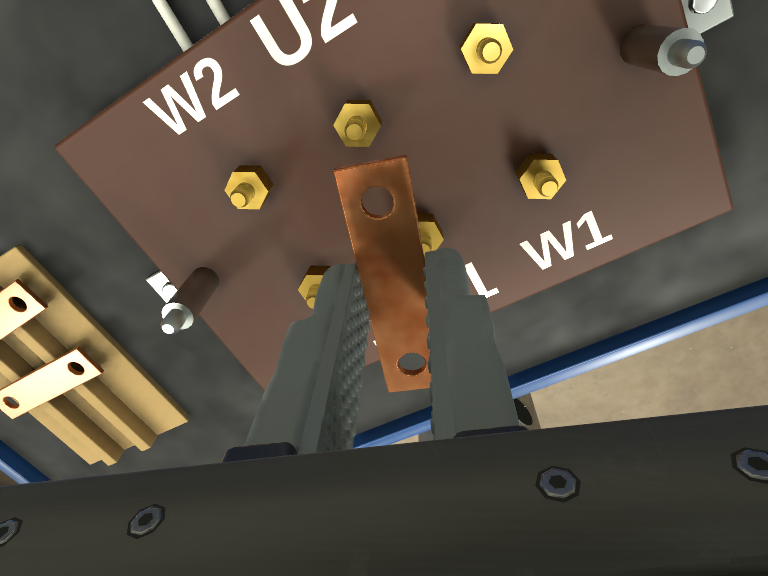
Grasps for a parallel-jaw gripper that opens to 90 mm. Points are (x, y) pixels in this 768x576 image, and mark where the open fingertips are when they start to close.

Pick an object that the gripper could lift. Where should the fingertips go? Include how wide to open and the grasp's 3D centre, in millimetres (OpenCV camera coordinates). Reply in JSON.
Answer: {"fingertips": [[633, 86], [668, 4]], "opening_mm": 27, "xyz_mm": [94, -85, 177]}

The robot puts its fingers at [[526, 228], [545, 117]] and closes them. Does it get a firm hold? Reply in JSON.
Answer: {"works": true}

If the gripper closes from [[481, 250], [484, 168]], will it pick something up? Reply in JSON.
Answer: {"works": false, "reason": "misses"}

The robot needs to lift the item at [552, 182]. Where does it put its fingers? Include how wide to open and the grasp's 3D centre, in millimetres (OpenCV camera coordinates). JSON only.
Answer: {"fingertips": [[500, 205], [583, 144]], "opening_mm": 40, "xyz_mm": [66, -47, 210]}

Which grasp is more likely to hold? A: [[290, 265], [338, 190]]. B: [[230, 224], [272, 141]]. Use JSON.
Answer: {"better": "B", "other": "misses"}

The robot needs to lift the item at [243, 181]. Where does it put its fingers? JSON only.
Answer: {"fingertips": [[214, 151], [286, 215]]}

